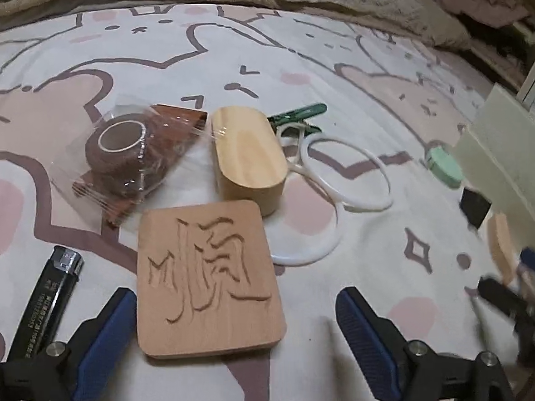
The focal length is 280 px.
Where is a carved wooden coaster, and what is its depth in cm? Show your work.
Location: (208, 278)
Endpoints: (136, 287), (274, 272)
Span in pixels = √((274 − 136)² + (287 − 272)²) = 139 px
Physical span ≈ 6.1 cm
Depth = focal length × physical span ÷ span in pixels = 280 × 6.1 ÷ 139 = 12.3 cm
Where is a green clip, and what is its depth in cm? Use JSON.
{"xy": [296, 115], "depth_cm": 20.3}
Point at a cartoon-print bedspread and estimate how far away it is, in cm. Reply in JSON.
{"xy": [11, 304], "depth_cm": 10.3}
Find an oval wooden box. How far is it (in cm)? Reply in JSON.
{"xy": [249, 158], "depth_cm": 15.5}
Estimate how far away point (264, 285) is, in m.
0.118
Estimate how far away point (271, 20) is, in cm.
43.0
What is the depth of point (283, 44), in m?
0.346
